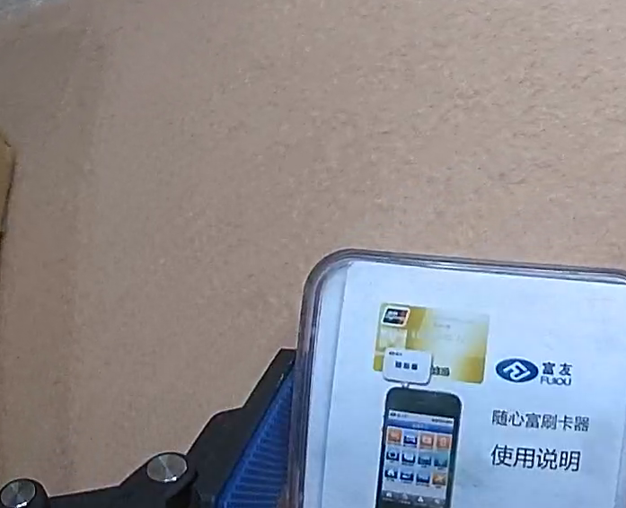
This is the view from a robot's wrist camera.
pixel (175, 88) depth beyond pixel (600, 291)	0.082 m
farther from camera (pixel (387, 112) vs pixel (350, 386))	pixel (387, 112)
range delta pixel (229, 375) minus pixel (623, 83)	0.026 m
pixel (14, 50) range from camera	0.217 m
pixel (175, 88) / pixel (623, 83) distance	0.134 m
